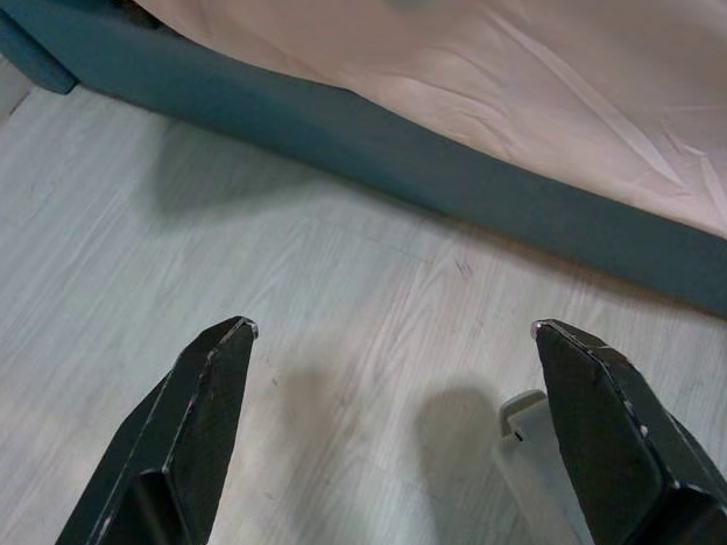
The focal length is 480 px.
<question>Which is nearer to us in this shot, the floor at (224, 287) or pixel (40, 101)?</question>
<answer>The floor at (224, 287)</answer>
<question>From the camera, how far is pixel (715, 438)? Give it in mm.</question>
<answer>489 millimeters</answer>
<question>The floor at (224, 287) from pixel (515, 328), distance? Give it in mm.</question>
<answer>387 millimeters</answer>
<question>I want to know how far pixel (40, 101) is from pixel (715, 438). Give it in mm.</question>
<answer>1146 millimeters</answer>
